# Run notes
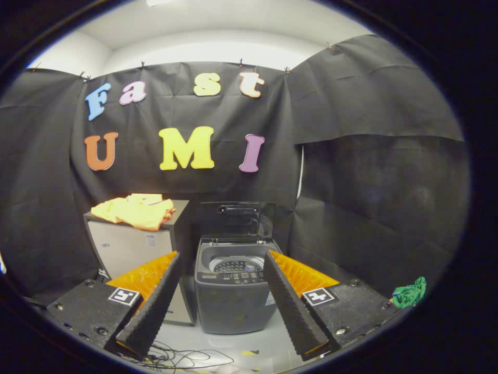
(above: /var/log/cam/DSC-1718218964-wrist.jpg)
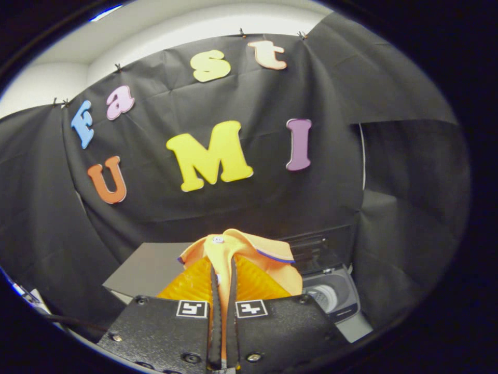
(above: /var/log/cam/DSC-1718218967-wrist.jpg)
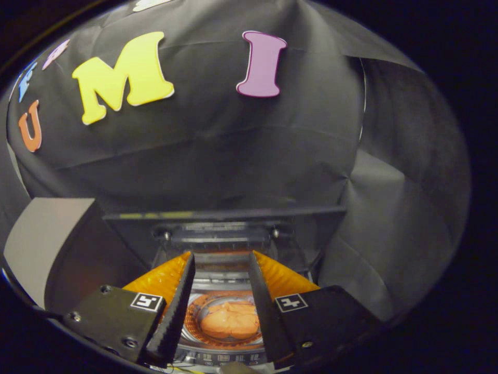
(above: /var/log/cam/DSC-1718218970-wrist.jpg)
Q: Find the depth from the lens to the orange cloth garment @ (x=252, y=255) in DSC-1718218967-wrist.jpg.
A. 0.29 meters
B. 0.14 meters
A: B
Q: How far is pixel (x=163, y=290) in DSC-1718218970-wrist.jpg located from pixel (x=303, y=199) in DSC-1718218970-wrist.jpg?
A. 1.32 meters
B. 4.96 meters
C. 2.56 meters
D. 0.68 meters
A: D
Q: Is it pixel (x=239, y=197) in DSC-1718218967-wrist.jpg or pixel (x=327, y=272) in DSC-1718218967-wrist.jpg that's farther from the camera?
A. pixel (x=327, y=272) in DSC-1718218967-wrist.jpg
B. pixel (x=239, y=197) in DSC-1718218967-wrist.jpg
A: B
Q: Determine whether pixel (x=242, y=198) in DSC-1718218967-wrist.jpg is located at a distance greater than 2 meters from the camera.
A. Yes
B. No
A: B
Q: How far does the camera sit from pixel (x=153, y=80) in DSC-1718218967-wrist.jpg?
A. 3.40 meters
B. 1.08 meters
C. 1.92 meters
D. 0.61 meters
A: D
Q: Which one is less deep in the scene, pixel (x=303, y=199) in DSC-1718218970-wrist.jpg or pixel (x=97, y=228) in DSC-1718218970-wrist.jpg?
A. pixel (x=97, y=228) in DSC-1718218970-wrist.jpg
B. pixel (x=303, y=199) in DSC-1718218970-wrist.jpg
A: A
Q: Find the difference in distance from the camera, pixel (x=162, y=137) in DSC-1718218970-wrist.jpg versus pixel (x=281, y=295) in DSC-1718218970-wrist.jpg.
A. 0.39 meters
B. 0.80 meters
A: A
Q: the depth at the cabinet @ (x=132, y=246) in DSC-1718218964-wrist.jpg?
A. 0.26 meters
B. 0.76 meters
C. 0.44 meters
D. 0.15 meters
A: C
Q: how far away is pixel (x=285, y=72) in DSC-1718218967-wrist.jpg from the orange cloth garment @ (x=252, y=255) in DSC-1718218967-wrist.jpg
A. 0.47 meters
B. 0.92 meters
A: B
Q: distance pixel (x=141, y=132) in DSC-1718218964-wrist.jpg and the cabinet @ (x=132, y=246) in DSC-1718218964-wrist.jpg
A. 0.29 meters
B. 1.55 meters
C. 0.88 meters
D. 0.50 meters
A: C
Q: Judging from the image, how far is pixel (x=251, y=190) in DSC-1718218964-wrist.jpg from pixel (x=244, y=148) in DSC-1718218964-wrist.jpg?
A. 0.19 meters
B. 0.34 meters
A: B
